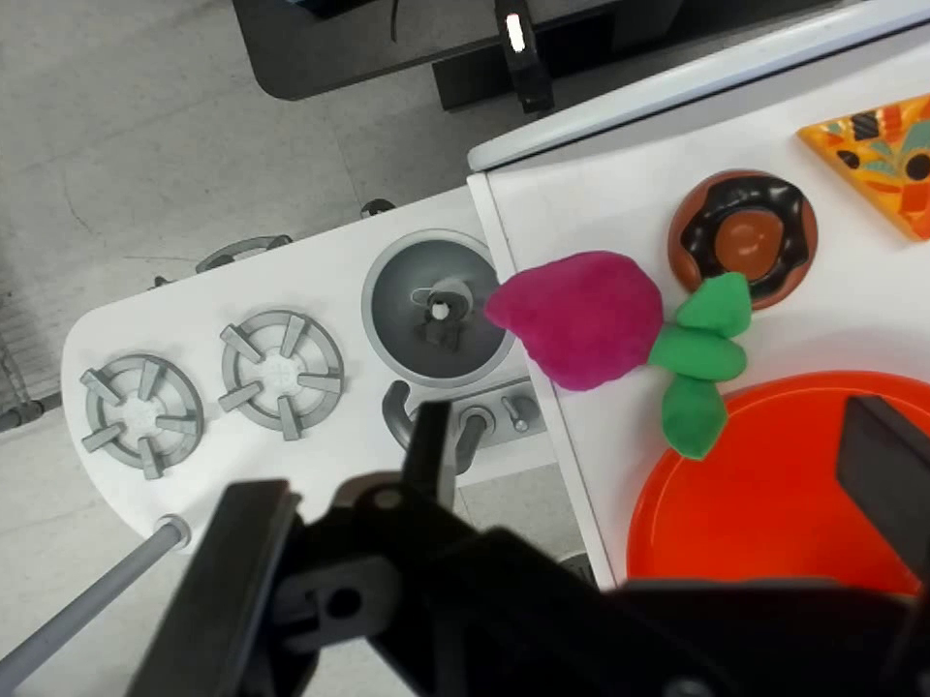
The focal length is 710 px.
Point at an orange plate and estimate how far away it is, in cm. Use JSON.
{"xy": [748, 516], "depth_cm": 33.6}
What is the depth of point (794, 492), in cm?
33.0
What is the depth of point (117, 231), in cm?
122.0
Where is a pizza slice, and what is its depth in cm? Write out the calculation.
Position in the image: (903, 148)
Opposite edges: (890, 104), (927, 239)
Span in the image = √((927 - 890)² + (239 - 104)²) = 140 px
True span ≈ 5.6 cm
Depth = focal length · true span / span in the image = 710 · 5.6 / 140 = 28.4 cm
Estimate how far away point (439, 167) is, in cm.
114.9
